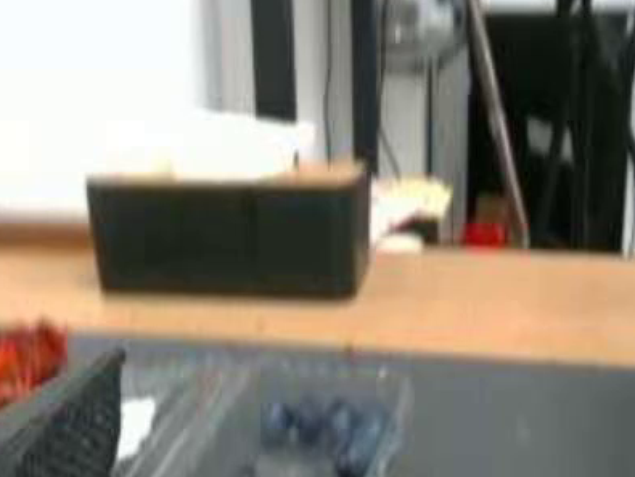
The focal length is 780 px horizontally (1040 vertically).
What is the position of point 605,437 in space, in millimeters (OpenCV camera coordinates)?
(169, 88, 442)

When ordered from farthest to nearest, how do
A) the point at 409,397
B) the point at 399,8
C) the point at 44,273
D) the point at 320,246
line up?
the point at 399,8 > the point at 44,273 > the point at 320,246 > the point at 409,397

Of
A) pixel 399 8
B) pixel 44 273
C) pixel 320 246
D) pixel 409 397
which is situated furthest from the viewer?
pixel 399 8

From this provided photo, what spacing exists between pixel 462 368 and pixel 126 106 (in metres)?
0.44

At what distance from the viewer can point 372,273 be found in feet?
2.37

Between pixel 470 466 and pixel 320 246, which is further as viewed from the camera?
pixel 320 246

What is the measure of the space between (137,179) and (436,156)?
133.7 cm

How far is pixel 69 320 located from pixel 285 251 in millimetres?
180

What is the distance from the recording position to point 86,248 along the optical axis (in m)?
0.82

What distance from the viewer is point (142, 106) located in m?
0.83

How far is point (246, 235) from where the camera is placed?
2.161ft

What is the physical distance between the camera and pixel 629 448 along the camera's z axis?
0.43 metres

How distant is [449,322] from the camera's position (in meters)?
0.61

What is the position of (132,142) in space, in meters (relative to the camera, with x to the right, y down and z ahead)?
(-0.185, -0.071, 0.815)

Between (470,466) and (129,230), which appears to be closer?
(470,466)

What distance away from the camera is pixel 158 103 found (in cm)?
85.4

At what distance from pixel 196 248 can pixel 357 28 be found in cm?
77.6

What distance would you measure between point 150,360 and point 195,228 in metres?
0.12

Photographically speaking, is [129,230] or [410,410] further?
[129,230]

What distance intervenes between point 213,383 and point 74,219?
1.232 ft

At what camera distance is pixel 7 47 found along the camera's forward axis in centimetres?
85.8

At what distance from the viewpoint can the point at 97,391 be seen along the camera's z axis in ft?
0.35

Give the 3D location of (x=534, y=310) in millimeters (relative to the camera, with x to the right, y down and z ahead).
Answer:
(178, 45, 626)
